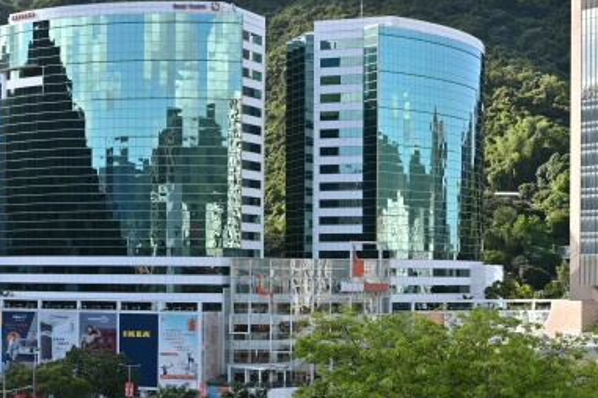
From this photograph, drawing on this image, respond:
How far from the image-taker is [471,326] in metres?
44.2

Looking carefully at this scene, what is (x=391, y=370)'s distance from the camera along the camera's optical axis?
4283 centimetres

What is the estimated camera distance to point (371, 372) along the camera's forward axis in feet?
143

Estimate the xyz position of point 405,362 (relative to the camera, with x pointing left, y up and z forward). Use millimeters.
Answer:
(-3845, -5920, 43100)

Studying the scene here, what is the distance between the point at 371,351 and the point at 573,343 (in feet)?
30.4

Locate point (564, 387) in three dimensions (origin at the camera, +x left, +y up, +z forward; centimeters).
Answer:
(-969, -691, 4326)

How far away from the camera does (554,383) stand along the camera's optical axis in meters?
43.6

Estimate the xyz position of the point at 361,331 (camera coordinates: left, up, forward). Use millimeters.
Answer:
(-2364, -5006, 45203)

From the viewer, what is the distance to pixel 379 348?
4431cm

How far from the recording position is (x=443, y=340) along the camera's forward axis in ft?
145

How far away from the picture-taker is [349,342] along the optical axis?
152 feet

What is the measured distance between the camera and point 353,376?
4420 centimetres

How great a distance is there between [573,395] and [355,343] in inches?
343

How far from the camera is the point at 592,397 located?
42.9m
